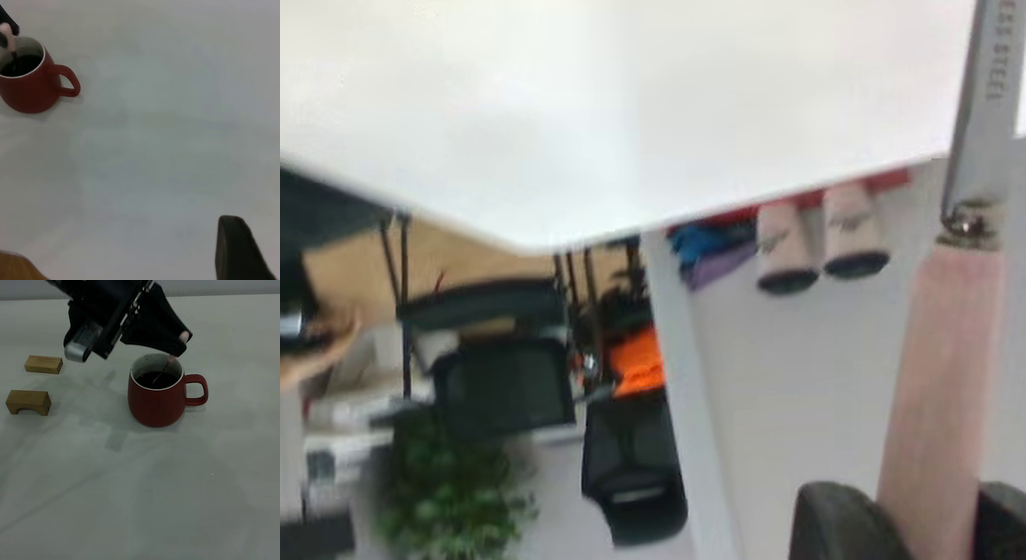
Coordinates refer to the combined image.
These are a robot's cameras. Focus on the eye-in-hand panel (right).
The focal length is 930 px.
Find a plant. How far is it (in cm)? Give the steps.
Pixel: (452, 503)
Edges: (375, 480), (515, 549)
Size in pixels = √((515 − 375)² + (549 − 480)²) = 156 px
True size ≈ 53.9 cm
Depth = focal length × true size / size in pixels = 930 × 53.9 / 156 = 321.3 cm
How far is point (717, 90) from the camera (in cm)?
38.1
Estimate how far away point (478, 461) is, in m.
3.187
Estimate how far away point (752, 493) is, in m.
1.268
